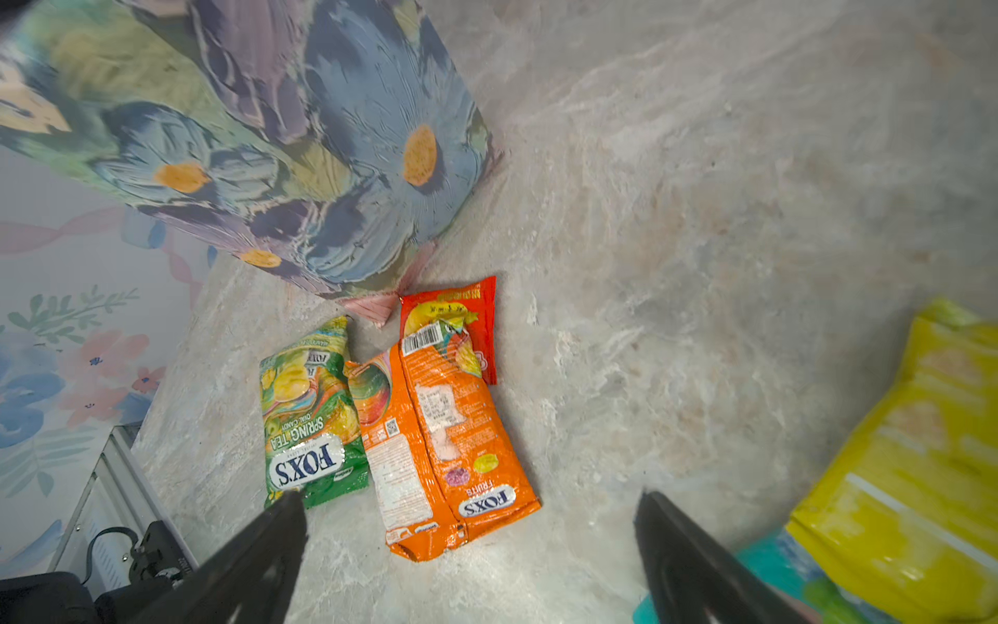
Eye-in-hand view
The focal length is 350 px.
**Question:** Is the part of the yellow bag at (875, 516) lost if only the right half of the frame is kept?
**Answer:** no

**Question:** Looking at a transparency of this image from the side where it reads correctly, is the yellow bag at (875, 516) to the right or left?
**Answer:** right

